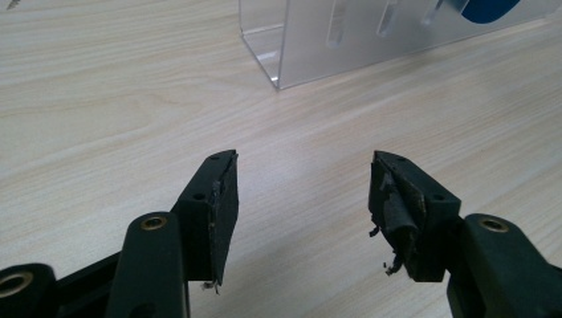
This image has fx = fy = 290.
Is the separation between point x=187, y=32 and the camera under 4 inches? no
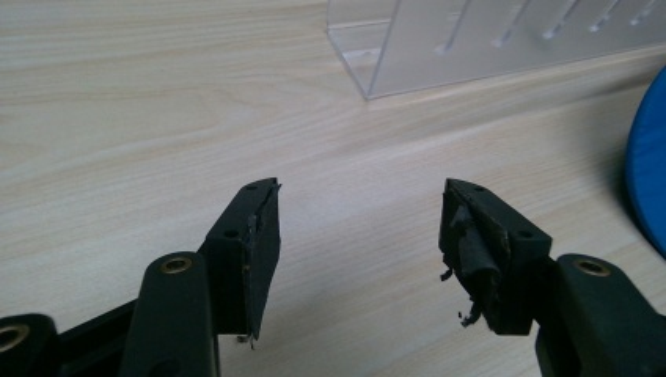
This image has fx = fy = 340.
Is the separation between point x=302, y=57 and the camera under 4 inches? no
